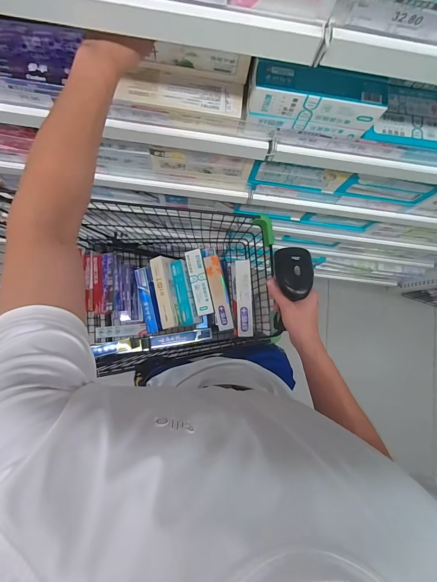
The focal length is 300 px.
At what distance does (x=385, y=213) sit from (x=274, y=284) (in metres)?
0.53

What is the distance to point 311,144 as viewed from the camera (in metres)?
0.56

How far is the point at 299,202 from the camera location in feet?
2.65

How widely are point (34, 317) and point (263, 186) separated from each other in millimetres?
622

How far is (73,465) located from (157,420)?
0.07 metres

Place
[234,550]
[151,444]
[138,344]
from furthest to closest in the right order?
[138,344]
[151,444]
[234,550]

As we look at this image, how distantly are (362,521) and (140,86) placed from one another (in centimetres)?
62.1

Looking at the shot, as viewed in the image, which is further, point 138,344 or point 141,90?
point 138,344

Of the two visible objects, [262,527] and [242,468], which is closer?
[262,527]

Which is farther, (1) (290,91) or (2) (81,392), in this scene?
(1) (290,91)

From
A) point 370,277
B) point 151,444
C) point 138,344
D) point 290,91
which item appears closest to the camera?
point 151,444

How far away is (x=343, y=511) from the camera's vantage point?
210mm

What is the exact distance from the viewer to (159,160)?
0.68m

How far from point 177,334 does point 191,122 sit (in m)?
0.68

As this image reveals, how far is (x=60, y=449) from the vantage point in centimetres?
19.2

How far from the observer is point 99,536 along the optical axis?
17.1 centimetres

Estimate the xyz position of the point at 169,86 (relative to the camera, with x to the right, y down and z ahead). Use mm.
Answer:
(-83, -343, 508)

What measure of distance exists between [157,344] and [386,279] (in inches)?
44.57

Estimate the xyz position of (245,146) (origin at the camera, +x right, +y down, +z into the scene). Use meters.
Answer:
(0.051, -0.276, 0.578)

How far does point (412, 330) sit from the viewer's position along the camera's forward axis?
61.30 inches

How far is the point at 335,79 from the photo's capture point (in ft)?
1.55

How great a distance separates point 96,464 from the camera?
0.640ft

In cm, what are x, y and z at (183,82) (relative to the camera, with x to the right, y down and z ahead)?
(-5.9, -35.0, 50.7)
